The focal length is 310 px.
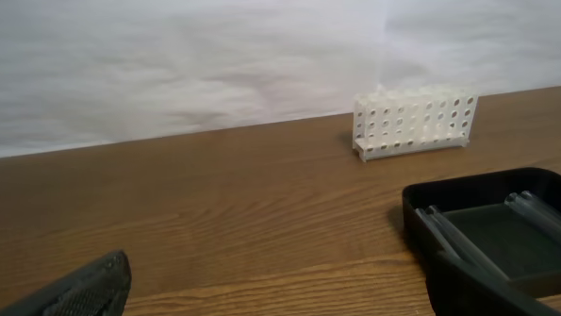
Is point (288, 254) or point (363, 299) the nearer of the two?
point (363, 299)

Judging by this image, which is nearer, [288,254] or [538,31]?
[288,254]

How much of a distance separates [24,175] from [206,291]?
0.439m

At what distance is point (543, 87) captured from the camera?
68.9 cm

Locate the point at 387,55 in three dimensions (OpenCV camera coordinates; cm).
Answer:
(21.1, -20.3, 60.3)

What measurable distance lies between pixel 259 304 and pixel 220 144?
0.343m

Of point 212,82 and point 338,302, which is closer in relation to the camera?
point 338,302

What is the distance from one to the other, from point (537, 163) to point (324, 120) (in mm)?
347

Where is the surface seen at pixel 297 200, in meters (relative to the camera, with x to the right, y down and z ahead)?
(0.022, 0.056, 0.405)

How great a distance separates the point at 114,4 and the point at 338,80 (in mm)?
420

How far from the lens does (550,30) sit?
2.046 feet

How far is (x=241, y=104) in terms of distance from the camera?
2.010 ft

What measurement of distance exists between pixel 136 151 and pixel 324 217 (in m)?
0.387

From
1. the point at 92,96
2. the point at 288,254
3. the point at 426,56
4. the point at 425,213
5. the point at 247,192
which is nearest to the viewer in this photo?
the point at 288,254

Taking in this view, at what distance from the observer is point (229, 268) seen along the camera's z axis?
31.6 centimetres

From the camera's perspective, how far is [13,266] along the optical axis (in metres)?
0.339

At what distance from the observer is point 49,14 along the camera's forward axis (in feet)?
1.608

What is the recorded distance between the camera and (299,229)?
0.357 metres

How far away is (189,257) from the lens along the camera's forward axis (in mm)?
333

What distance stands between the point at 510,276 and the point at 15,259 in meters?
0.522

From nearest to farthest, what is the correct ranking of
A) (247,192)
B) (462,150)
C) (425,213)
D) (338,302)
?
1. (338,302)
2. (425,213)
3. (247,192)
4. (462,150)

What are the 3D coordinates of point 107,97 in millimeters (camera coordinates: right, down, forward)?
(-324, -113, 564)

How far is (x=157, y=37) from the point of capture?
52.8 cm
